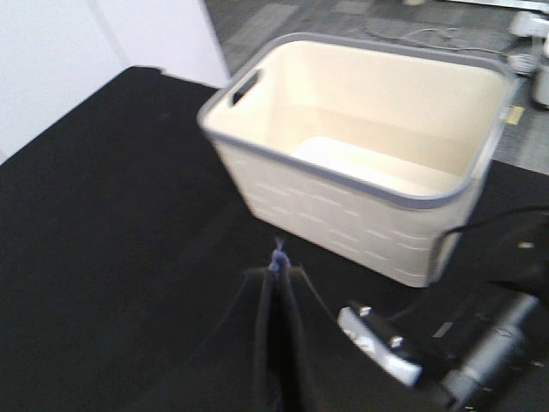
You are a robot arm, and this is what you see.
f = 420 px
Depth order question: does the spot at pixel (x=380, y=303) come after the spot at pixel (x=489, y=140) going away from the camera?
[A] No [B] Yes
[B]
Looking from the camera, how much further away is the spot at pixel (x=373, y=287) than the cream basket at (x=343, y=184)?
[A] 0.067 m [B] 0.039 m [C] 0.115 m
[C]
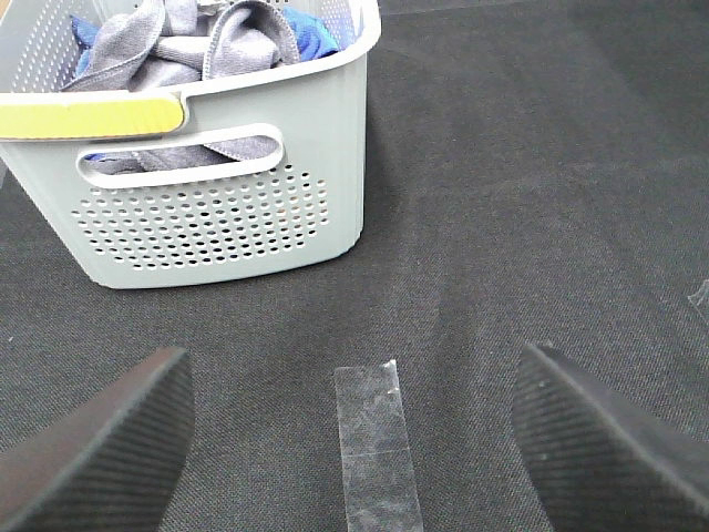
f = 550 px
Depth order question: does the bright blue cloth at (x=310, y=28) come after the spot at pixel (x=583, y=307) going away from the camera?
[A] No [B] Yes
[B]
Looking from the camera, how much further away is the slate-grey towel at (x=178, y=50) than the grey perforated basket at (x=221, y=212)?
[A] 0.078 m [B] 0.113 m [C] 0.163 m
[A]
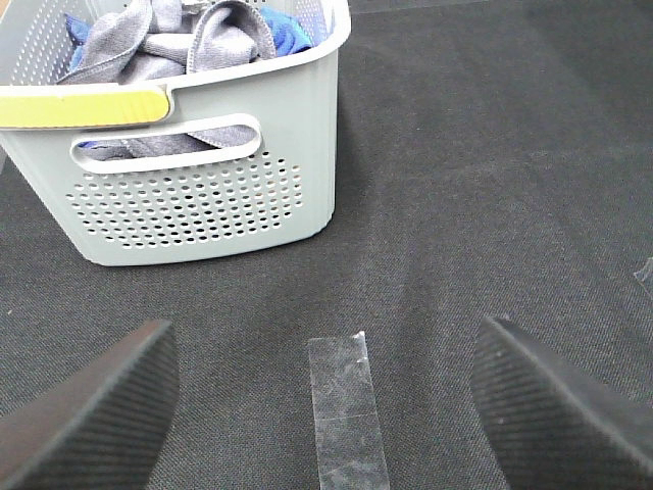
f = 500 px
Depth order question: does the blue cloth at (x=292, y=31) come after the spot at pixel (x=169, y=194) going away from the camera?
[A] No [B] Yes
[B]
Looking from the camera, how much further away is the basket at (x=184, y=203) than the spot at pixel (x=179, y=101)?
[A] 0.033 m [B] 0.071 m [C] 0.153 m [D] 0.327 m
[B]
